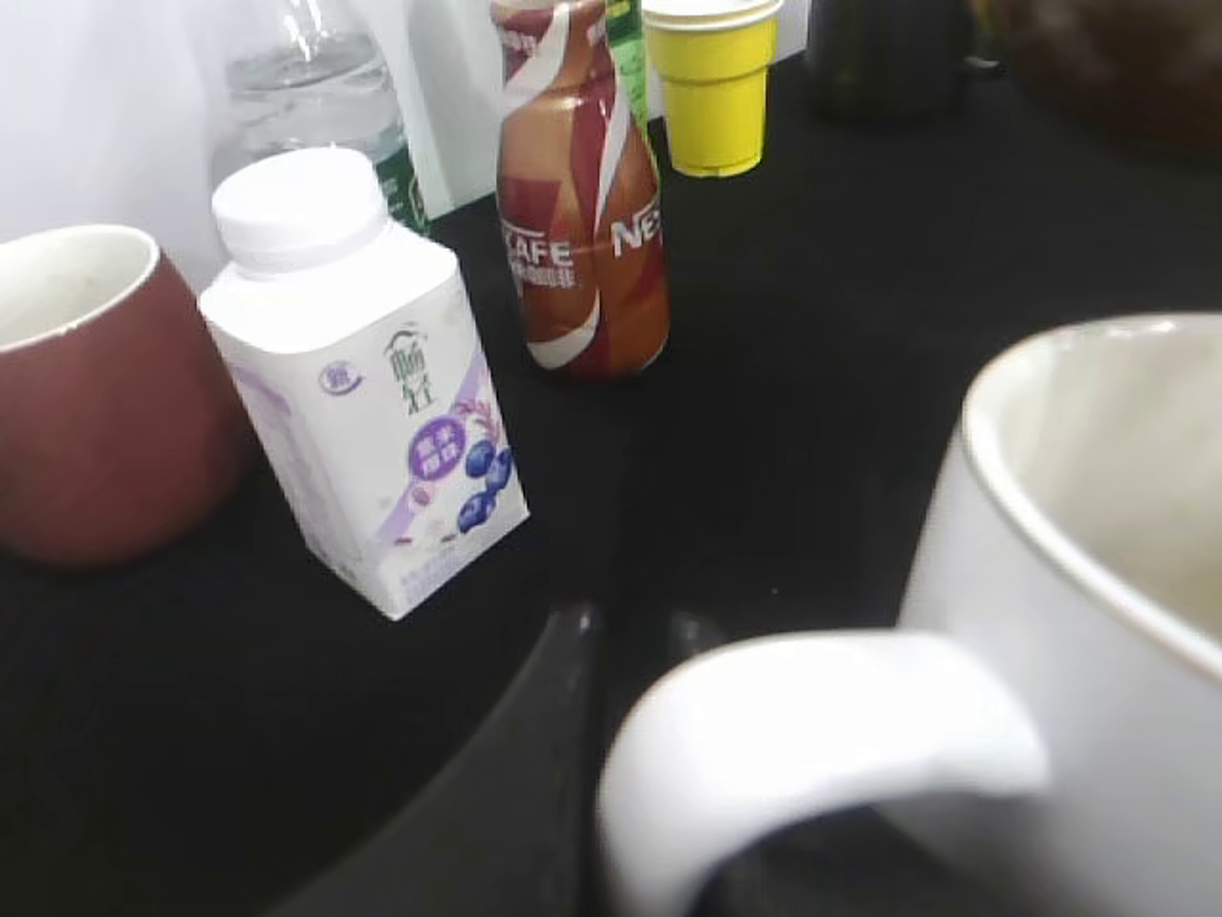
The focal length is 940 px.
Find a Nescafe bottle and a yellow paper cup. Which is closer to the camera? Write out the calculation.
Nescafe bottle: at (577, 191), depth: about 30.7 cm
Yellow paper cup: at (709, 75), depth: about 46.2 cm
Comparison: 30.7 < 46.2
Answer: Nescafe bottle
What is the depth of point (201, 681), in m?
0.260
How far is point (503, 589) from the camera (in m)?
0.273
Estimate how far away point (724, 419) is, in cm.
32.3
